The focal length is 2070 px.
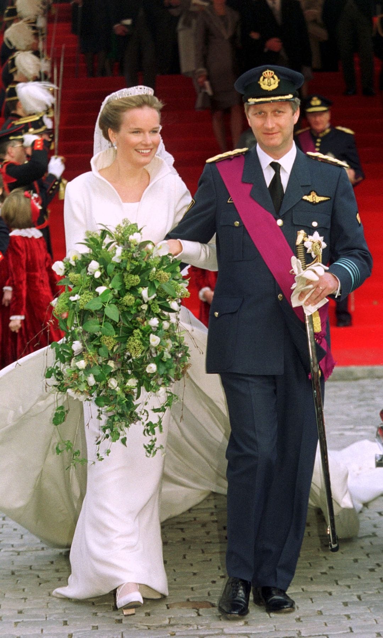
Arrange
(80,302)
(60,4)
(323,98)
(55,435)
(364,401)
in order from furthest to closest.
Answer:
(60,4) → (323,98) → (364,401) → (55,435) → (80,302)

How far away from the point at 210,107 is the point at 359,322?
5.66 meters

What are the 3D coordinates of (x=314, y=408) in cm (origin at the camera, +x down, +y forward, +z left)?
(34, 789, -47)

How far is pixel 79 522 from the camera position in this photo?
8.29m

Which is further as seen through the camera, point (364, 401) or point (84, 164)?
point (84, 164)

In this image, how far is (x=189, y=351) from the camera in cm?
885

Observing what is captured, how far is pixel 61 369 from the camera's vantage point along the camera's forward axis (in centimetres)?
828

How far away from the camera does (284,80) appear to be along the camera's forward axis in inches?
301

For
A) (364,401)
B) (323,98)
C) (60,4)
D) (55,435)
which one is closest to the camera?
(55,435)

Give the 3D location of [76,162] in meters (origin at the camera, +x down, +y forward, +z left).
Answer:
(-2.00, 26.48, 1.47)

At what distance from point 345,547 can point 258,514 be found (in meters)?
1.66

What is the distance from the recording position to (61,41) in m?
32.9

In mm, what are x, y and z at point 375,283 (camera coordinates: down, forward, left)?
(-352, 20437, -1815)

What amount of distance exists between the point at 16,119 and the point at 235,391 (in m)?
11.8

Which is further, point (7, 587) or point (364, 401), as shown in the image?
point (364, 401)

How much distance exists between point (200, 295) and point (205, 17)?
9607 mm

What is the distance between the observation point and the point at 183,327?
860 centimetres

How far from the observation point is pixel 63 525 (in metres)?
9.25

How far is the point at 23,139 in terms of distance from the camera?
1747cm

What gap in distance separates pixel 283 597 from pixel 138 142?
1921 mm

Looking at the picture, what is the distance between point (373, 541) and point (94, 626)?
2.17m

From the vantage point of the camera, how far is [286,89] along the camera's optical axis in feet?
25.1
